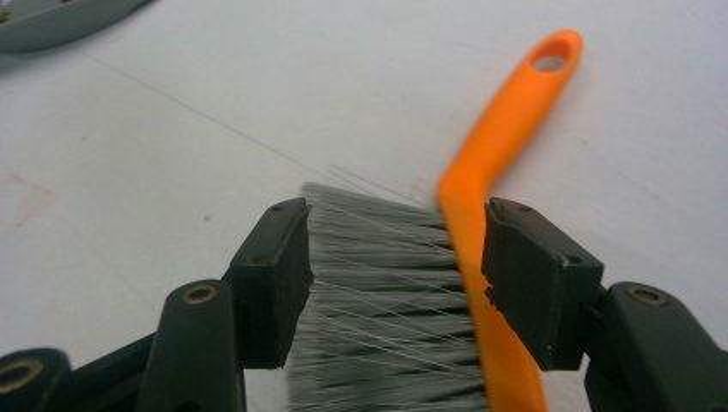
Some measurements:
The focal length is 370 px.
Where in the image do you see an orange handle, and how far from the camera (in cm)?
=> (x=505, y=136), 16.4 centimetres
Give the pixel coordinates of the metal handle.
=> No metal handle in view, so I can't say.
